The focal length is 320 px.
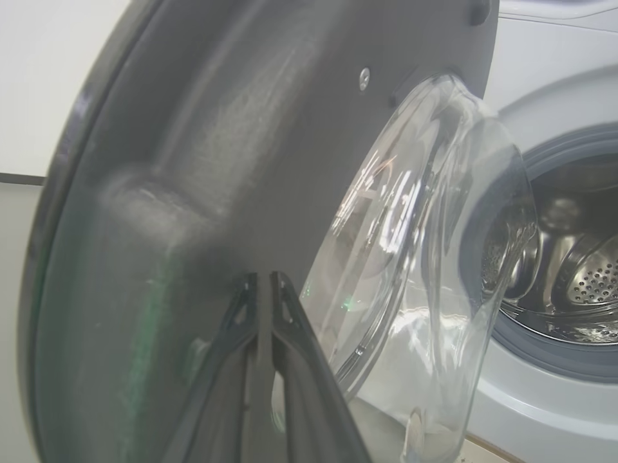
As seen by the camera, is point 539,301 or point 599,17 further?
point 539,301

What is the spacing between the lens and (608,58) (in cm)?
36.2

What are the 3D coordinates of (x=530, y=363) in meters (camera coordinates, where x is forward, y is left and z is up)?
(0.488, -0.328, -0.196)

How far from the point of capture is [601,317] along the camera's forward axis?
1.475 ft

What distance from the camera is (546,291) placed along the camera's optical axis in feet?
1.557

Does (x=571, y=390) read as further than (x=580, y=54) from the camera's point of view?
Yes

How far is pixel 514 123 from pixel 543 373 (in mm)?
359

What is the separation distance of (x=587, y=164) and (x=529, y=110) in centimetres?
9.3

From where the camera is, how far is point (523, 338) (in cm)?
49.0

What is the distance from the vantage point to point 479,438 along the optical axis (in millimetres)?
542

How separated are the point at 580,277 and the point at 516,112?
0.789 feet

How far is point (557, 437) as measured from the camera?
47.7 centimetres

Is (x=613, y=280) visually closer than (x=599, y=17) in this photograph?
No

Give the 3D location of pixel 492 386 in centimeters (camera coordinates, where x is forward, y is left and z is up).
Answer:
(51.1, -28.8, -24.4)

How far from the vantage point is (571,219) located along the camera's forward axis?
17.28 inches

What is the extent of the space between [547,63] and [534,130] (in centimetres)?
7.5

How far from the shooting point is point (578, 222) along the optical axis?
0.438m

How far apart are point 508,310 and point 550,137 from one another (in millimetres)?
246

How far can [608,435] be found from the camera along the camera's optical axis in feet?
1.440

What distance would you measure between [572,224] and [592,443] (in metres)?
0.313

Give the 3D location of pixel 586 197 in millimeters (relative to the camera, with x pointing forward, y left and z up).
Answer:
(423, -344, 42)
